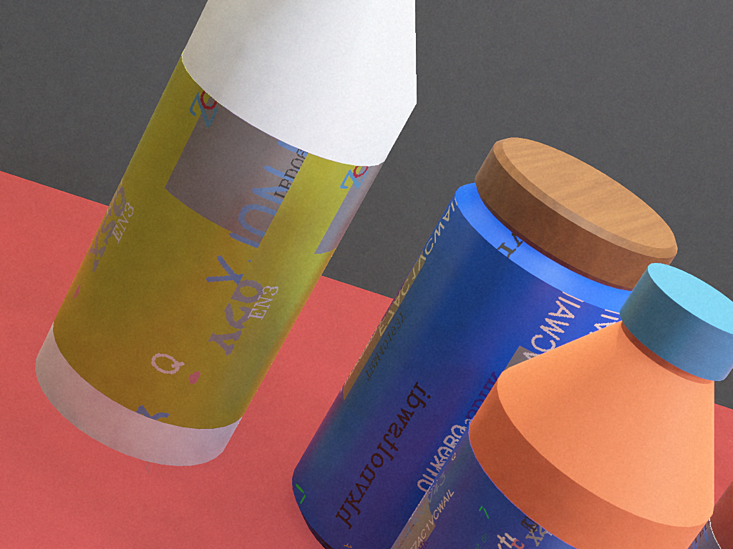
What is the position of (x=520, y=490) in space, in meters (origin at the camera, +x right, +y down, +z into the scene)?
(0.036, 0.051, 0.345)

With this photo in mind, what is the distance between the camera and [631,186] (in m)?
1.013

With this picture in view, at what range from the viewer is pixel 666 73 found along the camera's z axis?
0.972 metres

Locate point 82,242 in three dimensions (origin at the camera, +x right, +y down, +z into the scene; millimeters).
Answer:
(-107, -12, 554)

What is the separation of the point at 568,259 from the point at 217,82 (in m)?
0.109

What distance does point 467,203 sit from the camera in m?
0.425

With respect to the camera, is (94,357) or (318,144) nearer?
(318,144)

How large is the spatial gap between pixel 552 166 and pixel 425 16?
0.488m

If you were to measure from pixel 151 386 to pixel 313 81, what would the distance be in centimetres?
10.7

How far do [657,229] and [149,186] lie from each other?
0.149 meters

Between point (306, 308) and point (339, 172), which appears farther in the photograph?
point (306, 308)

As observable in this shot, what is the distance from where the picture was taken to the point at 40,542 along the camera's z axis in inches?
15.43

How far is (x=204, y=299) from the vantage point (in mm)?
425

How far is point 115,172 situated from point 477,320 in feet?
1.735

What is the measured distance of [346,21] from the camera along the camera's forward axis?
402 mm

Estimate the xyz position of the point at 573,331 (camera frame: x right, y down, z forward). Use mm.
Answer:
(58, 16, 411)

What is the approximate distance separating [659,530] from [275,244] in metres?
0.141

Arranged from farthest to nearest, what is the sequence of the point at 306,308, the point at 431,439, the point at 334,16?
the point at 306,308
the point at 431,439
the point at 334,16

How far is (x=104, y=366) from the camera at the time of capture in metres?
0.438

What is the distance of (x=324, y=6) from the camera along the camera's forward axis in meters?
0.401

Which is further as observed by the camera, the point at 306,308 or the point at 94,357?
the point at 306,308

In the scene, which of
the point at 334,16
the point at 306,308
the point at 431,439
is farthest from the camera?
the point at 306,308

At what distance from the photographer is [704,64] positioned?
3.203 feet
